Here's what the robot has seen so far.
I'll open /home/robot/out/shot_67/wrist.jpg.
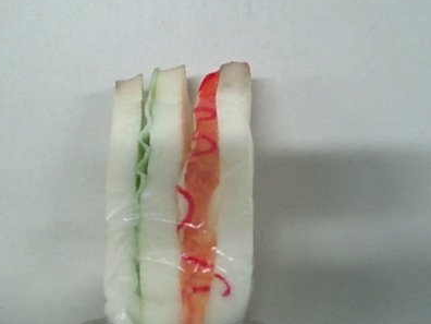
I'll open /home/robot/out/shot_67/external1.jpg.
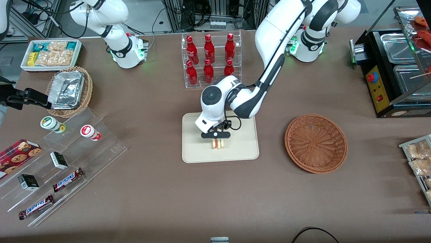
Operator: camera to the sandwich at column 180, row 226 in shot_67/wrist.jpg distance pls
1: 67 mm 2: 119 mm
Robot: 2
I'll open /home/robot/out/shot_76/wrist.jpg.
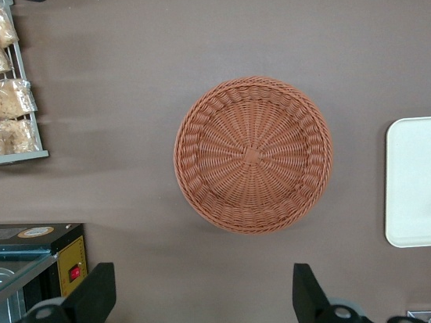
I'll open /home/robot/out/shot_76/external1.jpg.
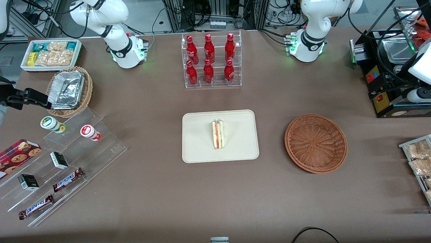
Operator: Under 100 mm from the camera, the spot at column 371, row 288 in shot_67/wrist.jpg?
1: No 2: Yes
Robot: 1
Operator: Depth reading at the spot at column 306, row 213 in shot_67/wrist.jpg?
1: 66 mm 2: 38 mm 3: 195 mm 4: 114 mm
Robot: 3
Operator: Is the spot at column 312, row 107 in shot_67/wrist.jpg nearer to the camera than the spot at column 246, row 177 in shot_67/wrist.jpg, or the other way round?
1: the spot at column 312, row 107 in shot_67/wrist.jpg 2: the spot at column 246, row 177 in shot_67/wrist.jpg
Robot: 2
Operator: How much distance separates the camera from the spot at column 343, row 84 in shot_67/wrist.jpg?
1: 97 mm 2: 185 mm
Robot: 2
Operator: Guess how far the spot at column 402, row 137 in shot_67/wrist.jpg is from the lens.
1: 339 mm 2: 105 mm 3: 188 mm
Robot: 3
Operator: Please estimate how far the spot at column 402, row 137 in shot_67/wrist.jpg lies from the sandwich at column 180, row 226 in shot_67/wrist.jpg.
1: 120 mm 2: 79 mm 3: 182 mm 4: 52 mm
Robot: 1
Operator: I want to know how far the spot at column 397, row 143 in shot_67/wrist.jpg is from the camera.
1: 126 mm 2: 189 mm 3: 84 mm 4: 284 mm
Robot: 2
